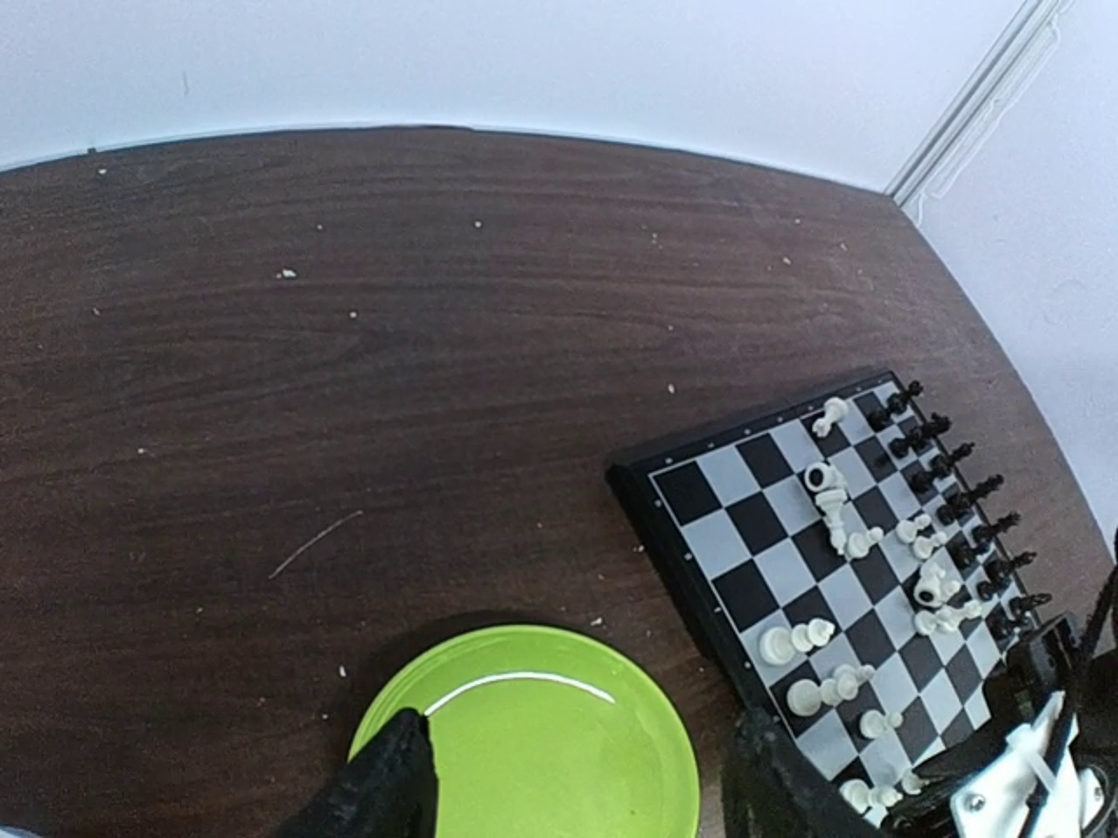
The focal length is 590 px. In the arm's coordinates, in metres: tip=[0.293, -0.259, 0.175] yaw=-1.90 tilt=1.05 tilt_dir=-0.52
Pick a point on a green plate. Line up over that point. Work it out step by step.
Green plate: pixel (561, 742)
Going straight down, the gripper lands at: (462, 764)
Error right in the picture ≈ 0.043 m
Error up in the picture ≈ 0.013 m
Picture right, in the arm's axes = (cos(yaw), sin(yaw)) = (cos(-1.90), sin(-1.90)) = (-0.323, -0.946)
Picture up, in the arm's axes = (-sin(yaw), cos(yaw)) = (0.946, -0.323)
Move = error right · picture right + error up · picture up = 0.043 · (-0.323, -0.946) + 0.013 · (0.946, -0.323) = (-0.002, -0.045) m
New position = tip + move = (0.293, -0.259) + (-0.002, -0.045) = (0.291, -0.304) m
Distance to move = √((-0.002)² + (-0.045)²) = 0.045 m
Lined up already (within 0.02 m)? 0.045 ≥ 0.02, so no
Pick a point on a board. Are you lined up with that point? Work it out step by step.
Board: pixel (720, 507)
Going straight down, the gripper lands at: (462, 764)
Error right in the picture ≈ 0.126 m
Error up in the picture ≈ 0.136 m
Picture right, in the arm's axes = (cos(yaw), sin(yaw)) = (cos(-1.90), sin(-1.90)) = (-0.323, -0.946)
Picture up, in the arm's axes = (-sin(yaw), cos(yaw)) = (0.946, -0.323)
Move = error right · picture right + error up · picture up = 0.126 · (-0.323, -0.946) + 0.136 · (0.946, -0.323) = (0.088, -0.163) m
New position = tip + move = (0.293, -0.259) + (0.088, -0.163) = (0.381, -0.422) m
Distance to move = √(0.088² + (-0.163)²) = 0.185 m
Lined up (within 0.02 m)? 0.185 ≥ 0.02, so no
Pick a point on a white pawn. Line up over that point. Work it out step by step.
White pawn: pixel (910, 528)
Going straight down, the gripper lands at: (462, 764)
Error right in the picture ≈ 0.275 m
Error up in the picture ≈ 0.136 m
Picture right, in the arm's axes = (cos(yaw), sin(yaw)) = (cos(-1.90), sin(-1.90)) = (-0.323, -0.946)
Picture up, in the arm's axes = (-sin(yaw), cos(yaw)) = (0.946, -0.323)
Move = error right · picture right + error up · picture up = 0.275 · (-0.323, -0.946) + 0.136 · (0.946, -0.323) = (0.040, -0.304) m
New position = tip + move = (0.293, -0.259) + (0.040, -0.304) = (0.333, -0.563) m
Distance to move = √(0.040² + (-0.304)²) = 0.307 m
Lined up already (within 0.02 m)? 0.307 ≥ 0.02, so no
